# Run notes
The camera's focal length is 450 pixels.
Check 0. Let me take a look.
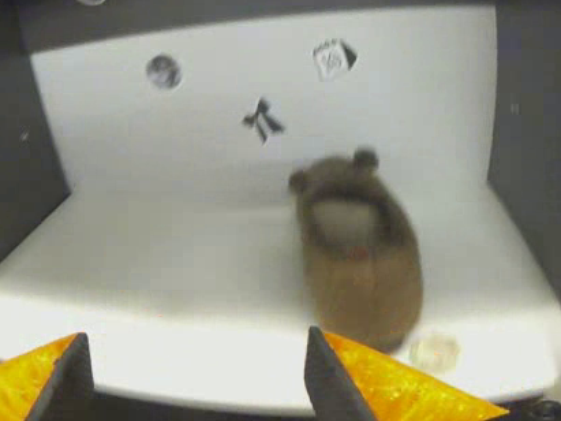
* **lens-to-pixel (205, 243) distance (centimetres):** 38.9
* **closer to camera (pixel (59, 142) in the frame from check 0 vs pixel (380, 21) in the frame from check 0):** pixel (380, 21) in the frame from check 0
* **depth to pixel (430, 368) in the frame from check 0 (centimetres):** 24.3
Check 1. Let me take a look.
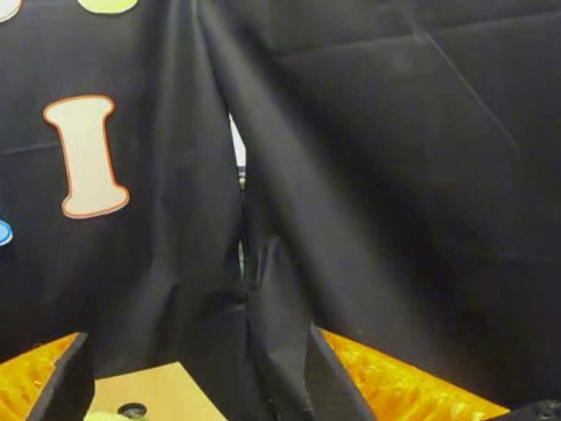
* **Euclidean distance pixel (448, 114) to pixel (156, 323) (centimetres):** 84.7
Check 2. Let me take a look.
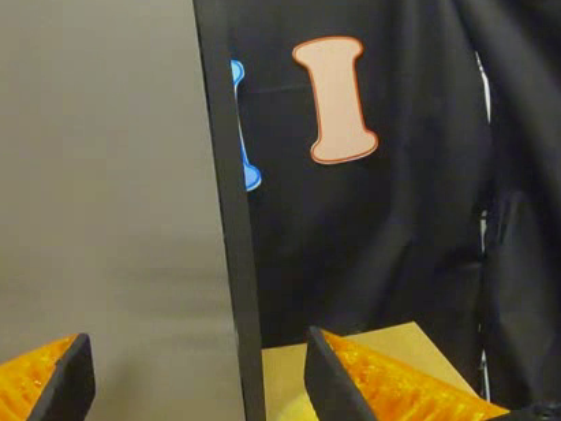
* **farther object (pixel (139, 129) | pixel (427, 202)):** pixel (427, 202)
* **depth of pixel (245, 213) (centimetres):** 23.3
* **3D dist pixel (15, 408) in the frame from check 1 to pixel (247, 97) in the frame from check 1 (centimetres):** 85.0
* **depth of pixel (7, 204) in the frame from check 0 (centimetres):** 38.3
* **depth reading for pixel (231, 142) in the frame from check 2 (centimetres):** 21.9
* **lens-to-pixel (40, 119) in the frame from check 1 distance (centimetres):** 79.6
